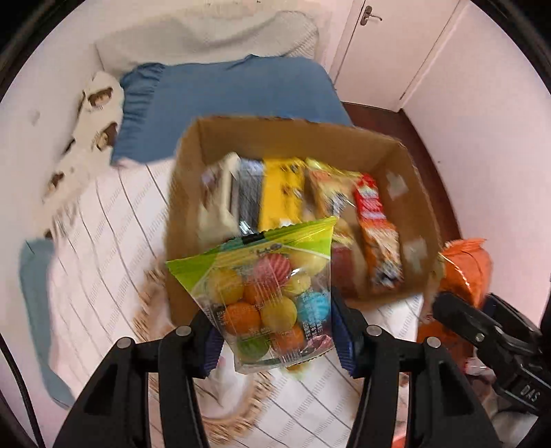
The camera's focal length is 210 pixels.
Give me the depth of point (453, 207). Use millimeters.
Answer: 1353 mm
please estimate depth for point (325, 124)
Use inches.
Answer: 10.3 in
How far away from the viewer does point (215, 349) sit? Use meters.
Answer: 0.082 m
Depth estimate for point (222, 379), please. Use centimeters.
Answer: 24.6 cm
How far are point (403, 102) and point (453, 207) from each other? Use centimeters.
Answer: 111.9 cm
